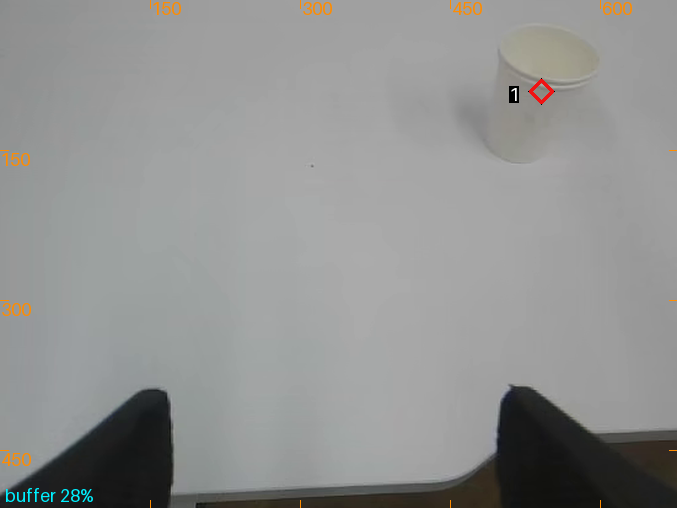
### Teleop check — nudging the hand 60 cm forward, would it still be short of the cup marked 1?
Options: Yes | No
No

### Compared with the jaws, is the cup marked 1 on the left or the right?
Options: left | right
right

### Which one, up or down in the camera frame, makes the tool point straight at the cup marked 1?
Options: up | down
up

